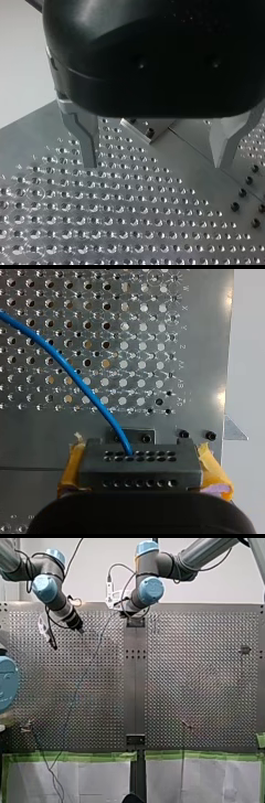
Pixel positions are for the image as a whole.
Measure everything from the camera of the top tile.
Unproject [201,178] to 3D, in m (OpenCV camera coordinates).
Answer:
(0.088, 0.058, 0.426)

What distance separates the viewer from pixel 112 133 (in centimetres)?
41.9

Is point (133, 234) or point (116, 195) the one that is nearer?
point (133, 234)

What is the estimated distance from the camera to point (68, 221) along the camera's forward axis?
12.57 inches

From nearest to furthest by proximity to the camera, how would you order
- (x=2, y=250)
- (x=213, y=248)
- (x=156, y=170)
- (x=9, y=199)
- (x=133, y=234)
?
1. (x=2, y=250)
2. (x=9, y=199)
3. (x=133, y=234)
4. (x=213, y=248)
5. (x=156, y=170)

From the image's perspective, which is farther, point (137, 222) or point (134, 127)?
point (134, 127)

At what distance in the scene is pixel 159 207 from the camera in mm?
369

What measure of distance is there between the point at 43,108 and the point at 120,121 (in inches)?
3.90

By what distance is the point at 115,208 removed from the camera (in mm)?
346

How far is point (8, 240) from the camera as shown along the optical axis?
0.285 meters

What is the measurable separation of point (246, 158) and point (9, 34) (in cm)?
40.0

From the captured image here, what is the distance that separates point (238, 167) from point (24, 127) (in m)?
0.288

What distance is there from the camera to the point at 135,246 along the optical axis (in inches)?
12.80

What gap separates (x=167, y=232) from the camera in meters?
0.350

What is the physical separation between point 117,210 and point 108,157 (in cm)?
6.7

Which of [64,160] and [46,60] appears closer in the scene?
[64,160]

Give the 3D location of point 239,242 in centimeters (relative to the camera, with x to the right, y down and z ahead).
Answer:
(12.0, 12.4, 37.7)

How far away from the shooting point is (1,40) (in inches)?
19.54

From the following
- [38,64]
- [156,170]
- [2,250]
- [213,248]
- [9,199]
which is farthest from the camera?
[38,64]

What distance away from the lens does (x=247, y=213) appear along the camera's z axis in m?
0.413

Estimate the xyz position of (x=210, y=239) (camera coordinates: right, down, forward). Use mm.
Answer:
(85, 117, 365)

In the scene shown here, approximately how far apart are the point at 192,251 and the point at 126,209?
8.1 cm

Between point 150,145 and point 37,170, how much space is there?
0.152 metres
